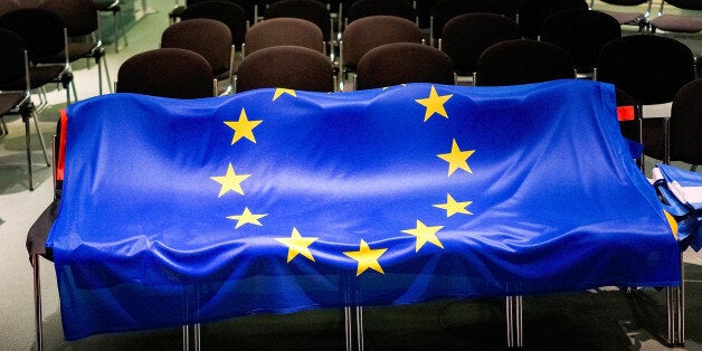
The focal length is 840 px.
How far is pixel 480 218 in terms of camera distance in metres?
4.06

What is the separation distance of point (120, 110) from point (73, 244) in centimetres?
99

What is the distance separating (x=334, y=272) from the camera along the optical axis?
3760mm

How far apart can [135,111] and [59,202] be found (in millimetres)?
666

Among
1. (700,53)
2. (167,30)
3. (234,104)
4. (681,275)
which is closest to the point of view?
(681,275)

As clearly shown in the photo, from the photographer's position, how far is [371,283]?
12.5 feet

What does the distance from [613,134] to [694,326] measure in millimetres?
1089

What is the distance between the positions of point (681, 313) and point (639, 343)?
0.83 ft

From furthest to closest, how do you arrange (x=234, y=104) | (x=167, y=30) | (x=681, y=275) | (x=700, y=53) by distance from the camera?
(x=700, y=53)
(x=167, y=30)
(x=234, y=104)
(x=681, y=275)

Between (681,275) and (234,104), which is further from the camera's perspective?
(234,104)

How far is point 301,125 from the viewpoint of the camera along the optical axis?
458cm

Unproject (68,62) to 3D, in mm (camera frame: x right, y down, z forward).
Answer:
(-2409, -969, 7164)

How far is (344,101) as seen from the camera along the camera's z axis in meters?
4.61

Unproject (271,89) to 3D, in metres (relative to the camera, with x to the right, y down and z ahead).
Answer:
(-0.45, -0.48, 4.68)

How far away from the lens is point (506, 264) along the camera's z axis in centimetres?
380

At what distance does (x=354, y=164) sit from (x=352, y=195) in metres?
0.25

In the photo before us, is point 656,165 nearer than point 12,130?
Yes

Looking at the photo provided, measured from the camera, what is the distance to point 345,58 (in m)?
6.49

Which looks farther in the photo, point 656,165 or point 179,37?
point 179,37

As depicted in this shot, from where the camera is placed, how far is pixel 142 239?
384 centimetres

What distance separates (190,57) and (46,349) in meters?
2.07

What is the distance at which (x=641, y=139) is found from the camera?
15.7 ft

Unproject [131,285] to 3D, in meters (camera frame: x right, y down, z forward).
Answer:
(-0.98, 0.49, 3.73)
